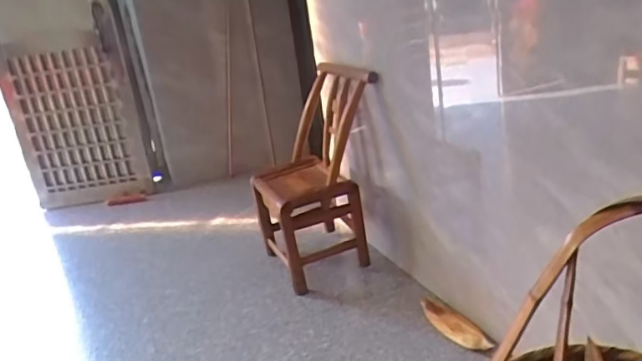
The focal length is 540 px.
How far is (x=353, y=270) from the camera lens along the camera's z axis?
1625 mm

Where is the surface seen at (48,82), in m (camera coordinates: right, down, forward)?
(-1.061, -0.382, 2.106)

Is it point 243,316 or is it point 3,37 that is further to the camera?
point 3,37

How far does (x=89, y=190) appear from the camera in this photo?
2.349 m

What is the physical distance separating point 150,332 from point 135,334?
0.040 metres

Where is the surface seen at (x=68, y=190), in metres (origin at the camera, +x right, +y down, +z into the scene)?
(-1.085, 0.041, 2.331)

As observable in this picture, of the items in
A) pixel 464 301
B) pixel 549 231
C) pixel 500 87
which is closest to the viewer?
pixel 549 231

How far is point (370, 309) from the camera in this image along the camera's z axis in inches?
58.84

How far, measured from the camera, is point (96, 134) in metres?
2.262

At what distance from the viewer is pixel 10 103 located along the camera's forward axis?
86.07 inches

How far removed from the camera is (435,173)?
58.70 inches

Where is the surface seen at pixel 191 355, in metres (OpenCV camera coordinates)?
(-0.329, 0.444, 1.372)

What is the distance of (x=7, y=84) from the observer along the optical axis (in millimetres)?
2141

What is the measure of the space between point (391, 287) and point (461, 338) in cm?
31.6

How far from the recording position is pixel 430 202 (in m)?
1.463

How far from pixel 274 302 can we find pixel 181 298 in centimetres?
29.5

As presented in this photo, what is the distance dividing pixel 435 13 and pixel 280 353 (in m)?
1.081

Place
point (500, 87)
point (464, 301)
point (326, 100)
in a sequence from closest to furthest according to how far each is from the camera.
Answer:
point (464, 301)
point (326, 100)
point (500, 87)

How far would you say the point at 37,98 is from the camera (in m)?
2.141

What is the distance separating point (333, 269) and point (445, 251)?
1.123ft

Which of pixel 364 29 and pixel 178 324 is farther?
pixel 364 29

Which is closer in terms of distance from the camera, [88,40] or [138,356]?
[138,356]

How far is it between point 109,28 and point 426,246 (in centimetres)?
144.9
